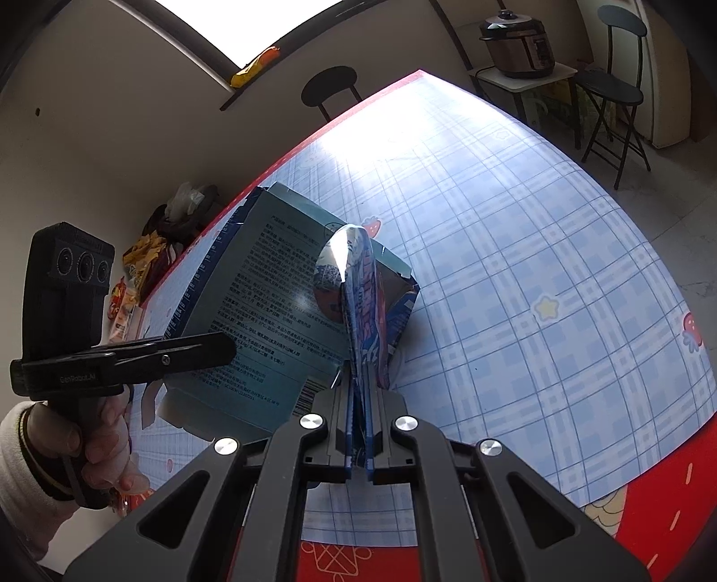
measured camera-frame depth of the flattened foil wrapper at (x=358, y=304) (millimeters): 103
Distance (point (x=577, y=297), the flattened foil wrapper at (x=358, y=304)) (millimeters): 139
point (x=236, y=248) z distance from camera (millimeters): 143
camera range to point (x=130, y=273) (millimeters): 984
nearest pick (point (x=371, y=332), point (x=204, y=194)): point (x=371, y=332)
